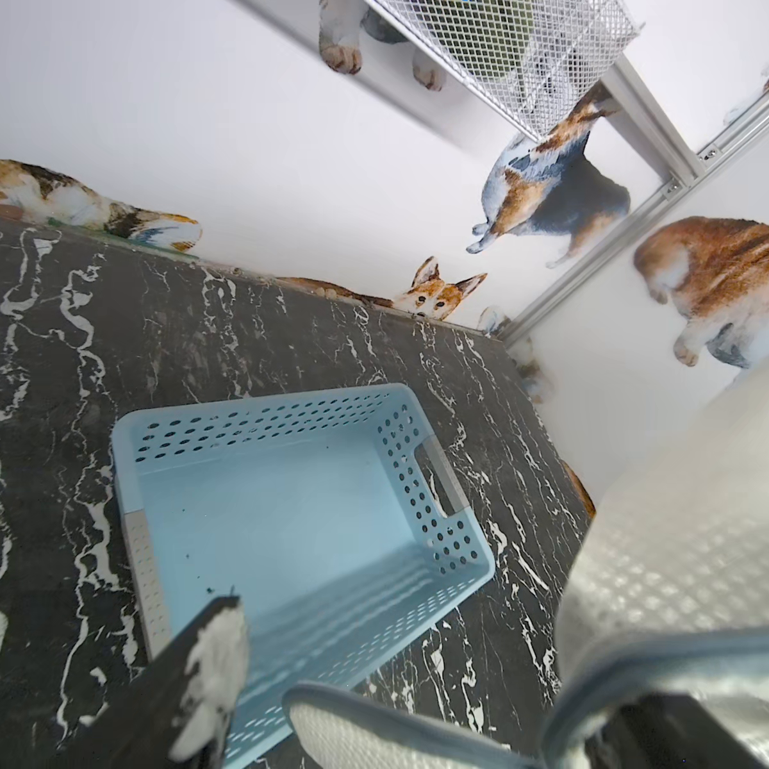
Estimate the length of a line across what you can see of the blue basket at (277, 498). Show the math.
Real size ≈ 29.8 cm
Edge pixels: (139, 613), (446, 461)
Size in the image = √((446 − 139)² + (613 − 461)²) = 343 px
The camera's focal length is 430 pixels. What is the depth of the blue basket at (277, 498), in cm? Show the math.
Depth = focal length × real size ÷ size in the image = 430 × 29.8 ÷ 343 = 37.4 cm
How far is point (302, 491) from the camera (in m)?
0.434
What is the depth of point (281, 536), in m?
0.395
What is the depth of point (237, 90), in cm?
40.9
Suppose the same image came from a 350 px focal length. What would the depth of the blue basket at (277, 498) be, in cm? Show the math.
Depth = focal length × real size ÷ size in the image = 350 × 29.8 ÷ 343 = 30.4 cm
